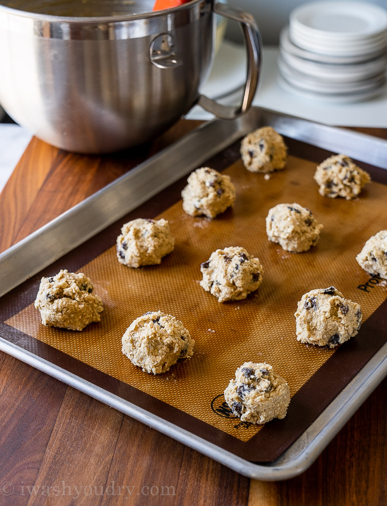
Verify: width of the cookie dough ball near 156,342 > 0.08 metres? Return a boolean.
False
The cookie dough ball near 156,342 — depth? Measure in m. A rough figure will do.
Approximately 0.56 metres
